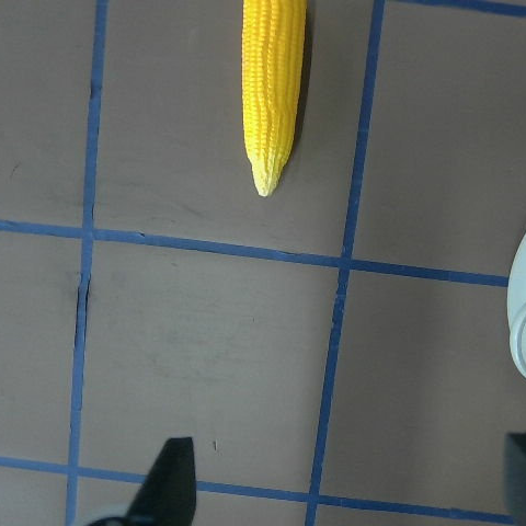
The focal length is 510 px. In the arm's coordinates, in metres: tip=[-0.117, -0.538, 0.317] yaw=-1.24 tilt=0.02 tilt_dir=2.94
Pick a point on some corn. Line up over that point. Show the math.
Corn: pixel (272, 78)
Where the gripper would land: (322, 283)
Gap right in the picture ≈ -0.041 m
Gap up in the picture ≈ 0.176 m
Picture right, in the arm's axes = (cos(yaw), sin(yaw)) = (cos(-1.24), sin(-1.24)) = (0.325, -0.946)
Picture up, in the arm's axes = (-sin(yaw), cos(yaw)) = (0.946, 0.325)
Move = gap right * picture right + gap up * picture up = -0.041 * (0.325, -0.946) + 0.176 * (0.946, 0.325) = (0.153, 0.096) m
Goal = tip + move = (-0.117, -0.538) + (0.153, 0.096) = (0.036, -0.442) m
Distance to move = sqrt(0.153^2 + 0.096^2) = 0.181 m
Already lined up (within 0.02 m)? 0.181 >= 0.02, so no
